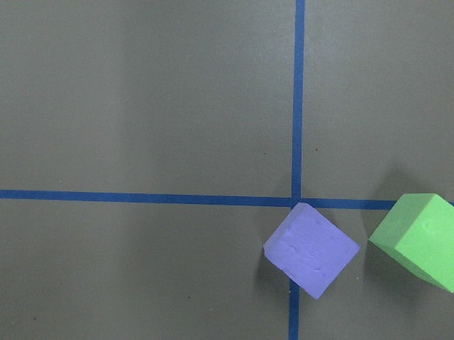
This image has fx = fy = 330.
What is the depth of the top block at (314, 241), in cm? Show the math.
Physical size ~ 5.9 cm
Endpoints: (287, 275), (330, 223)
Size in the image = sqrt((330 - 287)**2 + (275 - 223)**2) = 67 px
Distance = focal length * physical size / size in the image = 330 * 5.9 / 67 = 29.1 cm
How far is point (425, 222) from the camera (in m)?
0.280
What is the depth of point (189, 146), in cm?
36.2
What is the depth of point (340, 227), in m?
0.344
